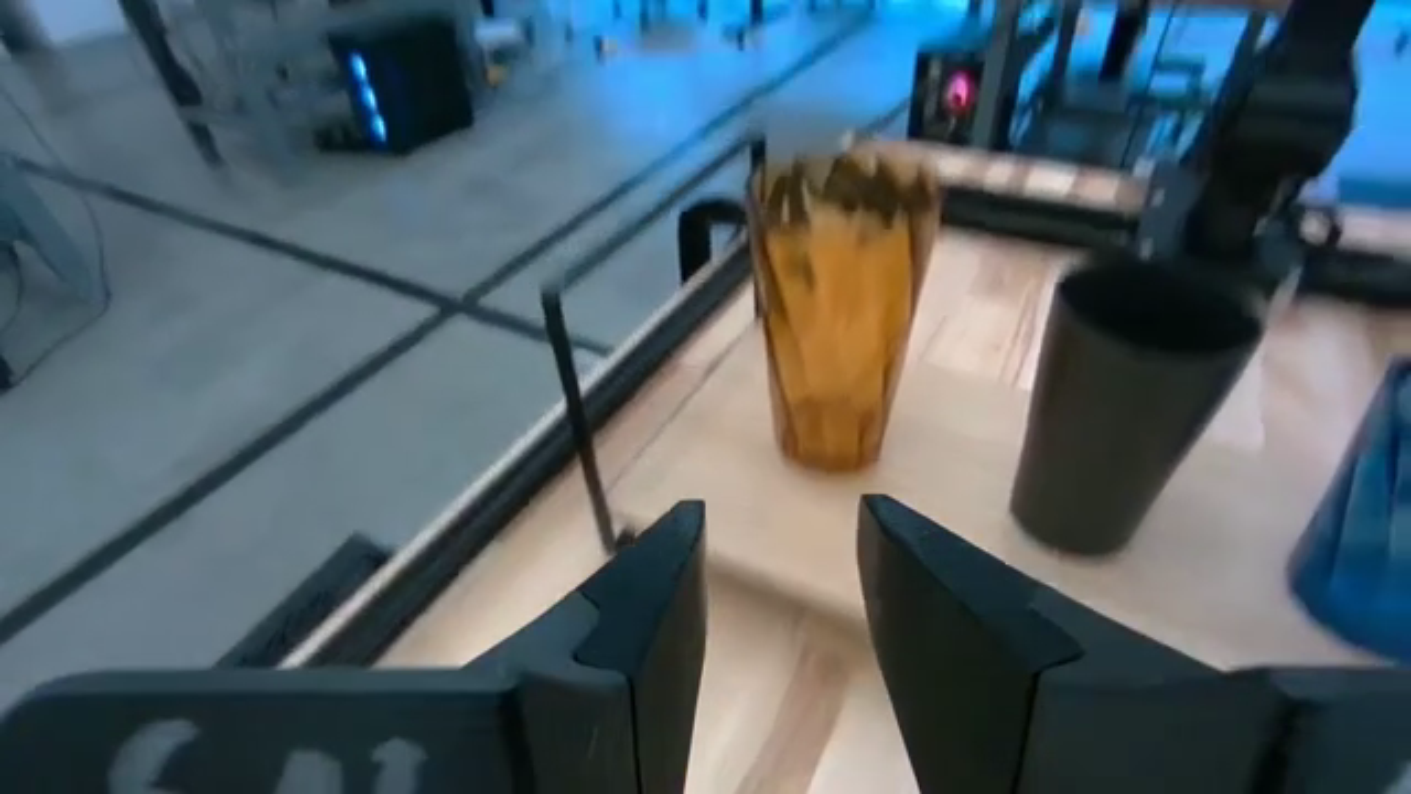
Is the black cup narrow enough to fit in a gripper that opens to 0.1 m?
Yes.
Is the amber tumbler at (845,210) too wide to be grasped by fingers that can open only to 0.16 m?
No.
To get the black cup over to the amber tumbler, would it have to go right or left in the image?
Left.
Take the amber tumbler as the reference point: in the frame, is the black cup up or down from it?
Down.
